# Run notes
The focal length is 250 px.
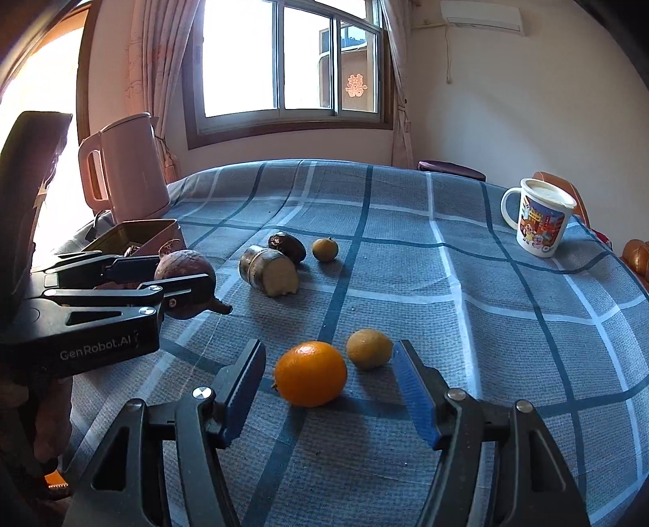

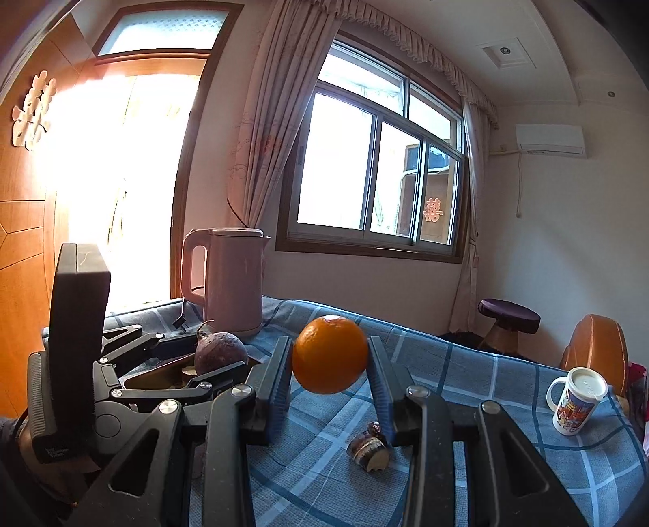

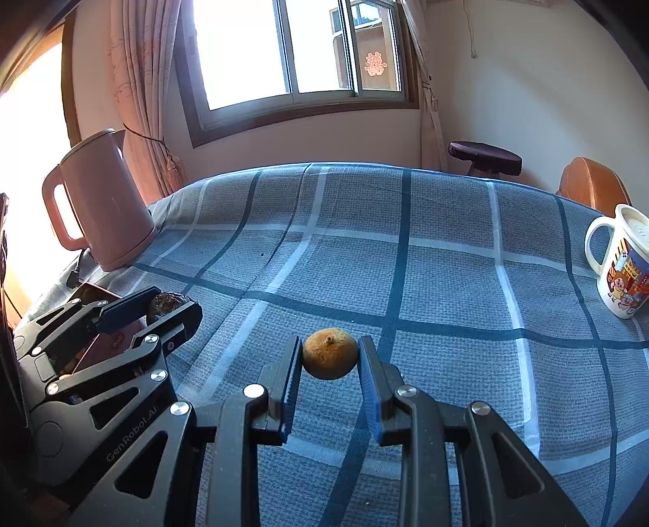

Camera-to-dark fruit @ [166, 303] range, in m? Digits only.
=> 0.142
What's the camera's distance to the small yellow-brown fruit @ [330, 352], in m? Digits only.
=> 0.105
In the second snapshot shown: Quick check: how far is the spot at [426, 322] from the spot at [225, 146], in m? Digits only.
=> 2.054
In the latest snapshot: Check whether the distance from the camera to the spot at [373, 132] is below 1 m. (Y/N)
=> N
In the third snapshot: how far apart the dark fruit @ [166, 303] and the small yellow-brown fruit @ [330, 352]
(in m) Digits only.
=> 0.117
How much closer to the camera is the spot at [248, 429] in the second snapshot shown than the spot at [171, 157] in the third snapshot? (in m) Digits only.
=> 0.706
